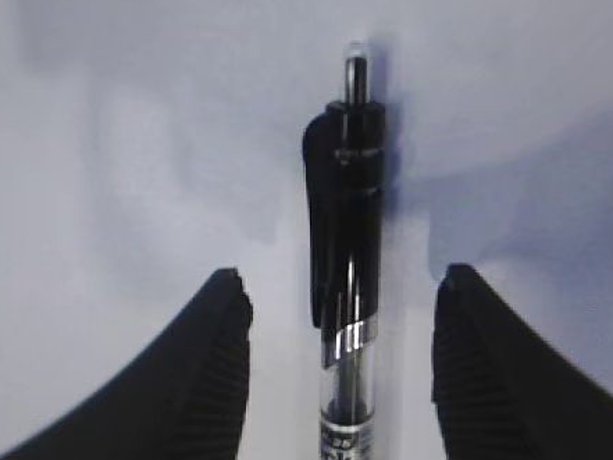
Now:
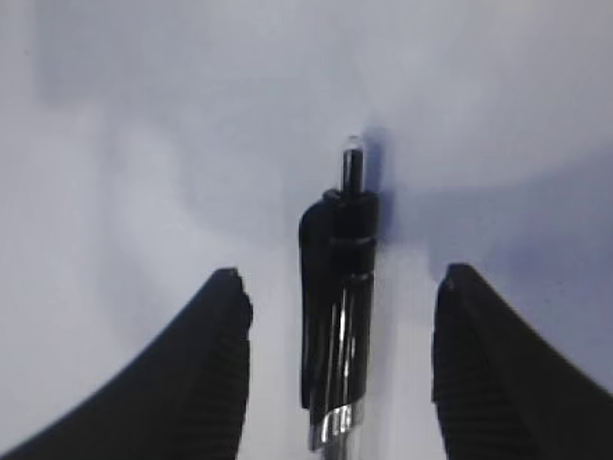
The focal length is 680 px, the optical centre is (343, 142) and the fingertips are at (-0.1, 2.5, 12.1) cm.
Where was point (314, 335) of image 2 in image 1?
[323, 253]
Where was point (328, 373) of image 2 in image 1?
[339, 291]
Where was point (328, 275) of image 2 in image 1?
[335, 191]
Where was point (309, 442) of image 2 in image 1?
[322, 360]
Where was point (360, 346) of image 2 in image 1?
[370, 262]
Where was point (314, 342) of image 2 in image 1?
[324, 261]
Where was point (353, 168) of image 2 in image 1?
[357, 78]
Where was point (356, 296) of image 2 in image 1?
[365, 213]
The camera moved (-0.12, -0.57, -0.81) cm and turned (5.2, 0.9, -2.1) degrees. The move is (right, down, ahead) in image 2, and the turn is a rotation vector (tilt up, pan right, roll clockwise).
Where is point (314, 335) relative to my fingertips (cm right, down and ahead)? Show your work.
Match in image 1: (323, 253)
Lens distortion: small
Without the rotation = (323, 253) rotated by (-5.2, -0.9, 2.1) degrees = (307, 317)
Disparity in y = 317 - 335 = -18 px
Pixels from centre = 317 - 142 = 175 px
Depth = (focal length × move down - pixels from centre × move ahead) / disparity = (680 × (-0.57) - 175 × (-0.81)) / (-18) = (-387.6 - (-141.75)) / (-18) = -245.85 / (-18) = 13.7 cm
Right of the camera = (x - centre x) × depth / focal length = (314 - 343) × 13.7 / 680 = -0.6 cm
Down from the camera = (y - centre y) × depth / focal length = (335 - 142) × 13.7 / 680 = 3.9 cm
From the fingertips = (right, down, depth) - fingertips = (-0.6, 3.9, 13.7) - (-0.1, 2.5, 12.1) = (-0.5, 1.4, 1.6) cm
Is that point where the fingertips would close? no
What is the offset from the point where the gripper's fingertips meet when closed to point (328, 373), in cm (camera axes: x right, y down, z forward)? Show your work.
Match in image 1: (339, 291)
Lens distortion: small
Without the rotation = (339, 291) rotated by (-5.2, -0.9, 2.1) degrees = (321, 357)
Disparity in y = 357 - 373 = -16 px
Pixels from centre = 357 - 142 = 215 px
Depth = (focal length × move down - pixels from centre × move ahead) / disparity = (680 × (-0.57) - 215 × (-0.81)) / (-16) = (-387.6 - (-174.15)) / (-16) = -213.45 / (-16) = 13.3 cm
Right of the camera = (x - centre x) × depth / focal length = (328 - 343) × 13.3 / 680 = -0.3 cm
Down from the camera = (y - centre y) × depth / focal length = (373 - 142) × 13.3 / 680 = 4.5 cm
From the fingertips = (right, down, depth) - fingertips = (-0.3, 4.5, 13.3) - (-0.1, 2.5, 12.1) = (-0.2, 2.0, 1.2) cm
Is that point where the fingertips would close? no
